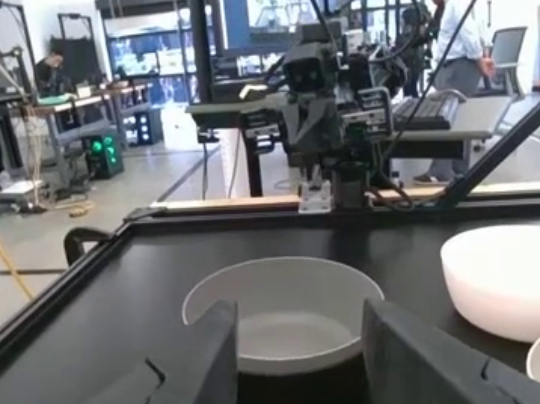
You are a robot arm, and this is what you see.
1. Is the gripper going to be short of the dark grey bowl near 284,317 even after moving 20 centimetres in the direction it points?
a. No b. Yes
b. Yes
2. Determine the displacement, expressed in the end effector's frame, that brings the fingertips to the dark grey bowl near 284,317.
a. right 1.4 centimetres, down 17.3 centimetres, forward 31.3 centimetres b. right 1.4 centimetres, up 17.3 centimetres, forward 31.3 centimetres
a. right 1.4 centimetres, down 17.3 centimetres, forward 31.3 centimetres
